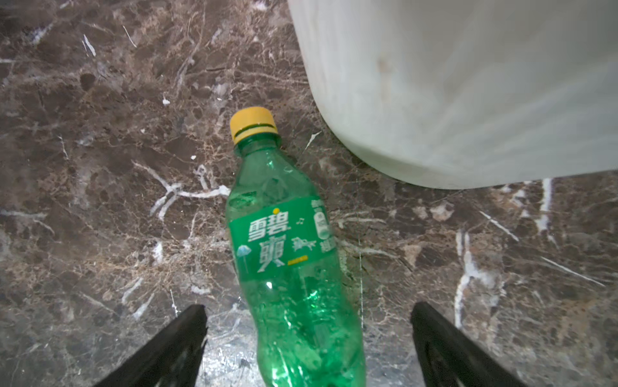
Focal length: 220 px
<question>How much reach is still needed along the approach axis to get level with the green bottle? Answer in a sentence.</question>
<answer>In the pointing direction, the distance still to close between the jaws and the green bottle is 0.025 meters.</answer>
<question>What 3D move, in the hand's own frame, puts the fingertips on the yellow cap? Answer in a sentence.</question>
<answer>Your fingertips get to the yellow cap if you move the hand 0.033 meters to the left, 0.064 meters up and 0.075 meters forward.</answer>
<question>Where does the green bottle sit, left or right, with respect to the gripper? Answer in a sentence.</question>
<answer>To bring the tool in line with the green bottle, nudge it left.</answer>
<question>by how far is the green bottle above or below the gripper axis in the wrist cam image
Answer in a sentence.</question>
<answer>To line the gripper up with the green bottle in its own frame, it must move 0.014 meters up.</answer>
